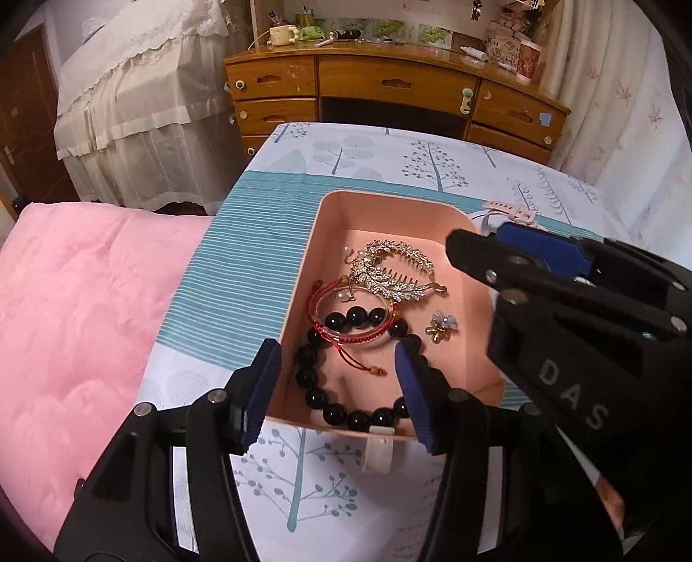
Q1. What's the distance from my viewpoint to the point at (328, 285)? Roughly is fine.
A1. 0.20 m.

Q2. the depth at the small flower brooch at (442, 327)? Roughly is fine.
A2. 0.18 m.

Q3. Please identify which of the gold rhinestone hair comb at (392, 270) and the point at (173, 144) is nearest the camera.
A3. The gold rhinestone hair comb at (392, 270).

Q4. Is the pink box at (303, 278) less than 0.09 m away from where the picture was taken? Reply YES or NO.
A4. NO.

